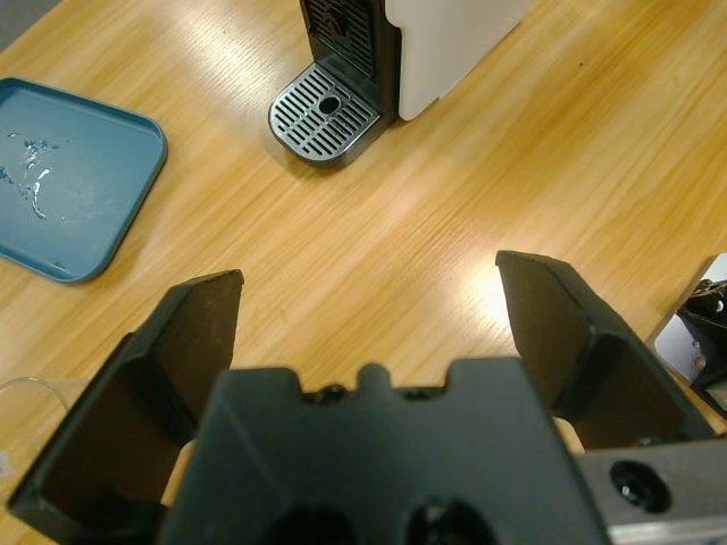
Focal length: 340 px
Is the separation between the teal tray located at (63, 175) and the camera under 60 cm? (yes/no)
yes

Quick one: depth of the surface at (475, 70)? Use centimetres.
32.4 cm

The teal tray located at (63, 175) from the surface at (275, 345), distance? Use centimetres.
26.8 cm

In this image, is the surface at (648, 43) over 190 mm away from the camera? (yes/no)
yes

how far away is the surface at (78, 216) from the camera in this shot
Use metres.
0.308 m

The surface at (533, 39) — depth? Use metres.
0.328 m

